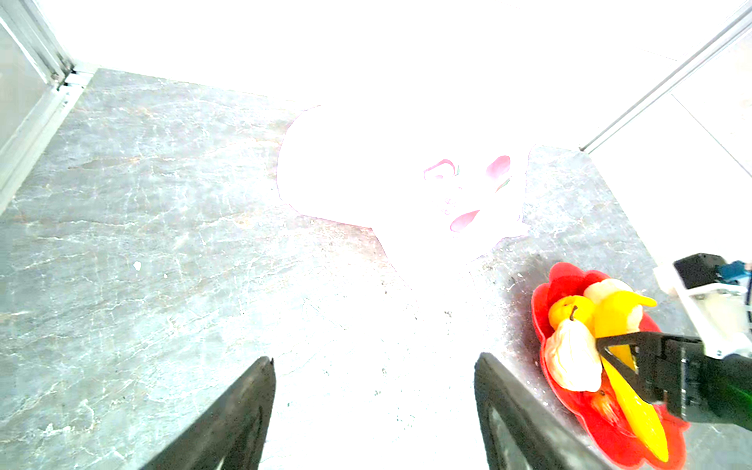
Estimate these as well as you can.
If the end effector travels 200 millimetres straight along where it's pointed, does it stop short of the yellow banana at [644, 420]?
no

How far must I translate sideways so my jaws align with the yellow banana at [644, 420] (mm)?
right by 309 millimetres

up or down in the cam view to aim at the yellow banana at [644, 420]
down

